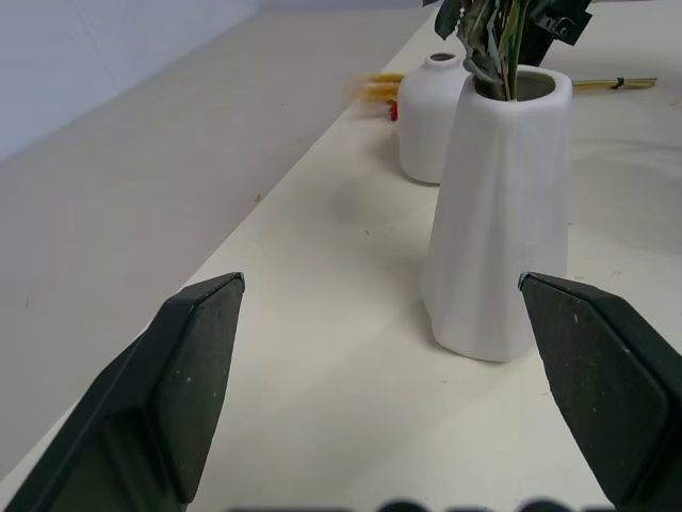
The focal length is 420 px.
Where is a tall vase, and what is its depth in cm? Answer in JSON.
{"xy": [501, 224], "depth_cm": 17.1}
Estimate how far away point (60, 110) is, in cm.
57.5
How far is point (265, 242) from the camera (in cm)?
32.9
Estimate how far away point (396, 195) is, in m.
0.346
